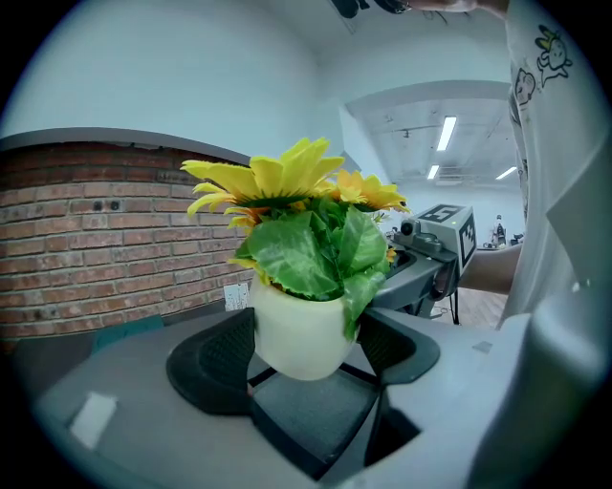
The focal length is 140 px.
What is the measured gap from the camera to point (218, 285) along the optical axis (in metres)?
0.596

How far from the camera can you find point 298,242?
6.9cm

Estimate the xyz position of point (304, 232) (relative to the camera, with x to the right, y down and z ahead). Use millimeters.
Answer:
(-2, -4, 70)

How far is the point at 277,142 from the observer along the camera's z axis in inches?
26.55

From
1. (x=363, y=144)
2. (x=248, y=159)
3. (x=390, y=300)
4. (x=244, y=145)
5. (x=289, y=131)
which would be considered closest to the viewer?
(x=390, y=300)

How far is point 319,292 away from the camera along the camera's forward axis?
6.6cm

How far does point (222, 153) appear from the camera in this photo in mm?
492

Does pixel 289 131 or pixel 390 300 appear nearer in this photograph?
pixel 390 300

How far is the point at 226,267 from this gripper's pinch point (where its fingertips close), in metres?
0.658

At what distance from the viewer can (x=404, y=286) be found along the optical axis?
0.314 ft

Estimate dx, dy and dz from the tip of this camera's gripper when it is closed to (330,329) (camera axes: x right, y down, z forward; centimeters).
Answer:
(0.3, -1.0, -4.6)

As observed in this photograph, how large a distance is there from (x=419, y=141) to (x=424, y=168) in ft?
5.507

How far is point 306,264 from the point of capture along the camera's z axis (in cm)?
6.8

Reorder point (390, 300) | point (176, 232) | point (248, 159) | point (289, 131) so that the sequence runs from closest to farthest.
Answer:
point (390, 300)
point (176, 232)
point (248, 159)
point (289, 131)

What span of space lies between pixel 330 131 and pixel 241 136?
2.171 ft

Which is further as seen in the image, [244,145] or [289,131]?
[289,131]

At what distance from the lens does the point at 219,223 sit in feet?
1.954

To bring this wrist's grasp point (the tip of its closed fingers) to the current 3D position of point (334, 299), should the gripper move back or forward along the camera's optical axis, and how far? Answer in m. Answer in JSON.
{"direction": "back", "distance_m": 0.044}

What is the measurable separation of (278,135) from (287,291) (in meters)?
0.865

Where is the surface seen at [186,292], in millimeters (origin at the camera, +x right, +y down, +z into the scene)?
(-505, 216, 479)

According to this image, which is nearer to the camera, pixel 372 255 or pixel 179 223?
pixel 372 255

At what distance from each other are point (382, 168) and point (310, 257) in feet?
14.305

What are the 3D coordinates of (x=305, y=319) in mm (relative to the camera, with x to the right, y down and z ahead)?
(-1, 37, 62)

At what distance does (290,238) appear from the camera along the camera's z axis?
0.069 m

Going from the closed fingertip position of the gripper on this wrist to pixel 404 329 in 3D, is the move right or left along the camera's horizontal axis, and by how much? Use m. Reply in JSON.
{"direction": "right", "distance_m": 0.033}

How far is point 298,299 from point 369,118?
3.105m

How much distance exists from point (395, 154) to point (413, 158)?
1.941 feet
